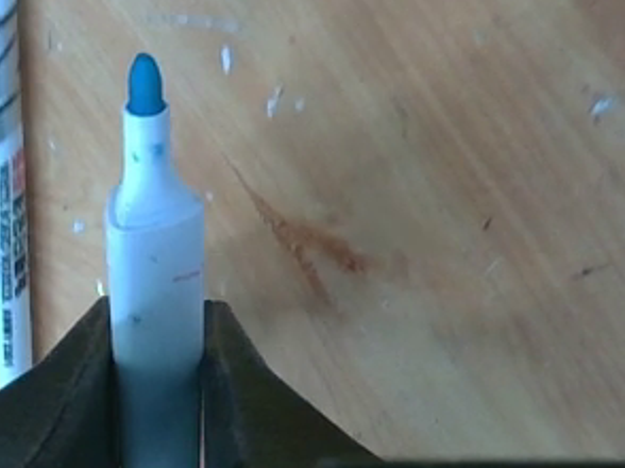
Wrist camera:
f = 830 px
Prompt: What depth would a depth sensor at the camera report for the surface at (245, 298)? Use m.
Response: 0.157 m

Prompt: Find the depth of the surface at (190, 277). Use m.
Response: 0.117 m

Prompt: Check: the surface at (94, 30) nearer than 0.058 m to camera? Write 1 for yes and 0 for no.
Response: 0

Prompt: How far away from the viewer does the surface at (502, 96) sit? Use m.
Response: 0.134 m

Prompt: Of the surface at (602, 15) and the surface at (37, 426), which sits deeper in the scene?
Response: the surface at (602, 15)

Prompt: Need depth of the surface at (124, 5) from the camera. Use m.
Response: 0.135 m

